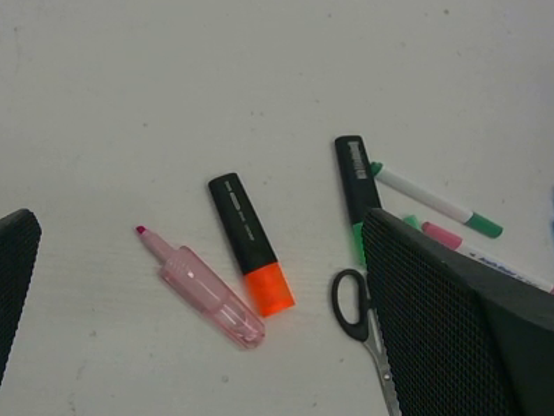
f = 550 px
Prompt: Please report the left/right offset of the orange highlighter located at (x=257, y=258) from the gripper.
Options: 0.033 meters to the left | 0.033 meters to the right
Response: 0.033 meters to the right

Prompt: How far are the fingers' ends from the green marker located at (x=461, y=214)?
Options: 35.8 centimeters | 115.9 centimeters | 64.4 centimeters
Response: 35.8 centimeters

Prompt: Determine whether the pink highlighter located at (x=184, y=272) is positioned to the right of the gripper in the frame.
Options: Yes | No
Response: No

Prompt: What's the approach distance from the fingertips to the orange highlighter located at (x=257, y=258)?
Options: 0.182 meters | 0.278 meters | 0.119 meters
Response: 0.119 meters

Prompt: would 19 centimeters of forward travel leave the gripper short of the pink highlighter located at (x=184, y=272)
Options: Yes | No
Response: No

